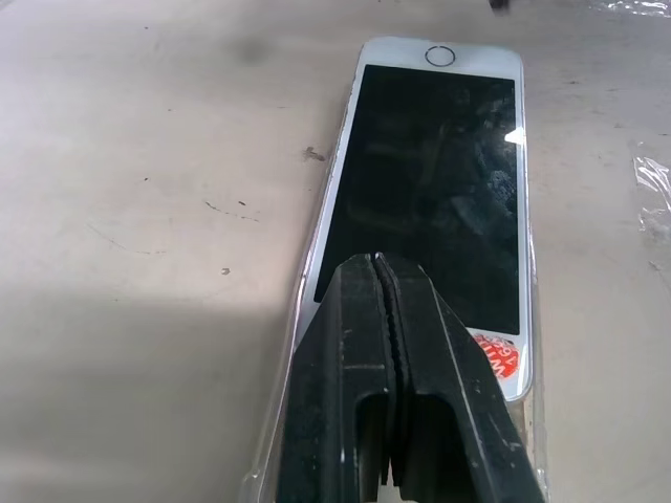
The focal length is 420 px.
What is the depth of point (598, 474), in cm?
9.3
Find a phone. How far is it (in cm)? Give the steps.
Pixel: (427, 182)
Edges: (321, 203), (529, 227)
Span in the image = sqrt((529 - 321)^2 + (227 - 203)^2) = 209 px
Actual span ≈ 5.6 cm
Distance from the camera = focal length * actual span / span in the image = 420 * 5.6 / 209 = 11.3 cm
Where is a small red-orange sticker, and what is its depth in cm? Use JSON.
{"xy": [501, 353], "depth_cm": 9.3}
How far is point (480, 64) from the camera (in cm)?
14.3
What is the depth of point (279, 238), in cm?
12.5
